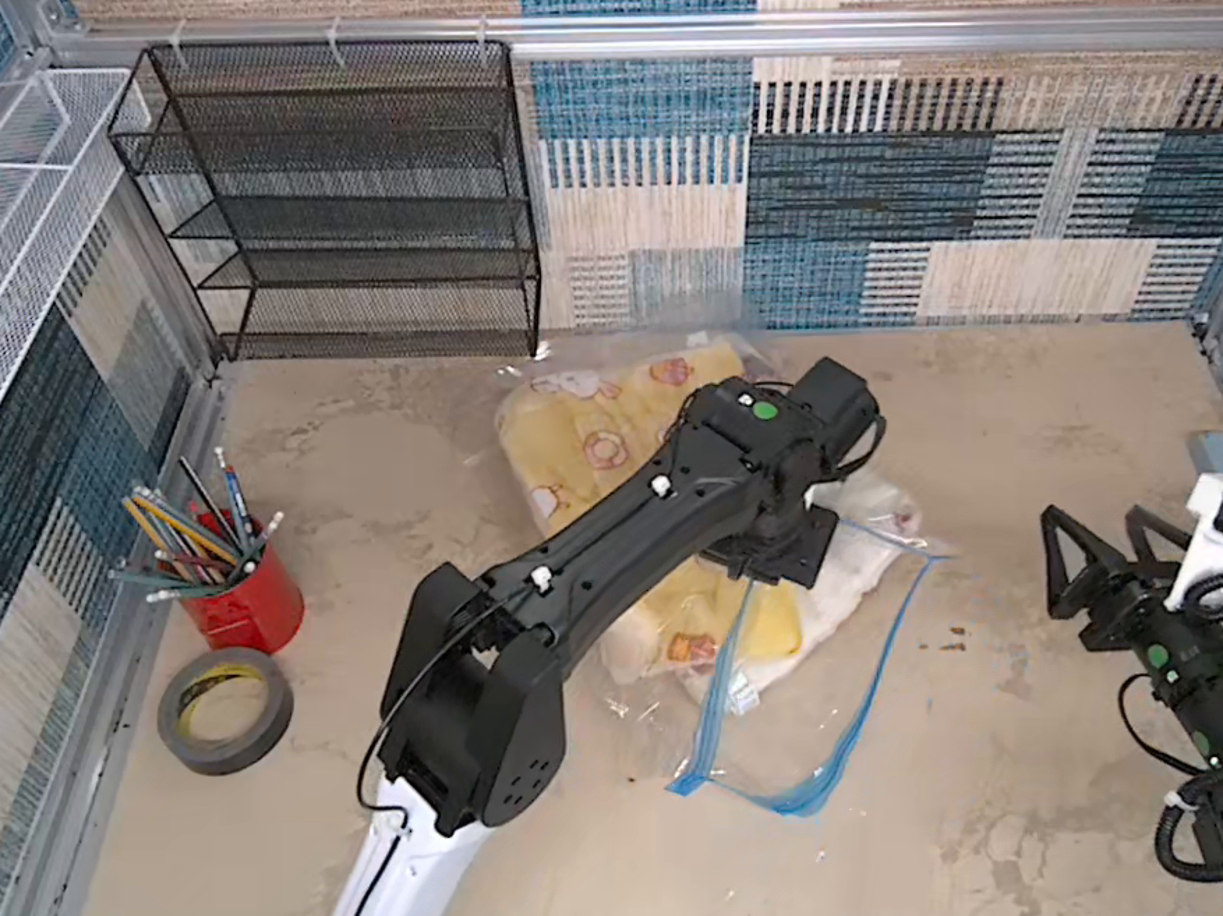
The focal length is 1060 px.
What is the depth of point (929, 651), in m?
0.976
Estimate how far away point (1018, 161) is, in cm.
109.9
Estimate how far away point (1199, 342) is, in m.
1.241
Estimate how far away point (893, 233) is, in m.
1.168
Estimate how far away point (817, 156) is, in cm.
108.8
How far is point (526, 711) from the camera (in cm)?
53.0
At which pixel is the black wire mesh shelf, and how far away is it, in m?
(307, 191), 1.107 m
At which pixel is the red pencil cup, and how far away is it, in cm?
(272, 609), 97.5 cm
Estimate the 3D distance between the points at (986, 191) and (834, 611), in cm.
49.4
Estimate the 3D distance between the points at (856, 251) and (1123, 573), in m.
0.585
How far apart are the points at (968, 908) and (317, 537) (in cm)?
69.3
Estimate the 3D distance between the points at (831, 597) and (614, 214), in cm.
47.5
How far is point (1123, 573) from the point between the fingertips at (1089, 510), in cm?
9.9
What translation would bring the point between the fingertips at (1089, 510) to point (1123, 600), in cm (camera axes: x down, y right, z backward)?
5.2, -1.5, 9.4
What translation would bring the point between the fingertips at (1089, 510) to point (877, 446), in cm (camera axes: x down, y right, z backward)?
-4.8, -15.8, 0.7
